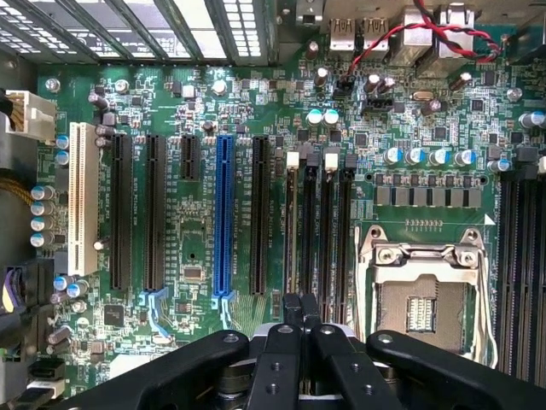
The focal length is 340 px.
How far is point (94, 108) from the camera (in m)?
0.198
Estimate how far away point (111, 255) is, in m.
0.192
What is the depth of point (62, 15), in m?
0.149
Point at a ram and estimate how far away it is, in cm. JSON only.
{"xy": [293, 221], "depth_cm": 19.4}
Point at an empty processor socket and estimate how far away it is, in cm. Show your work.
Pixel: (423, 300)
Edges: (372, 288), (474, 291)
Size in the image = sqrt((474 - 372)**2 + (291 - 288)**2) = 102 px
True size ~ 6.0 cm
Distance from the camera = focal length * true size / size in the image = 340 * 6.0 / 102 = 20.0 cm
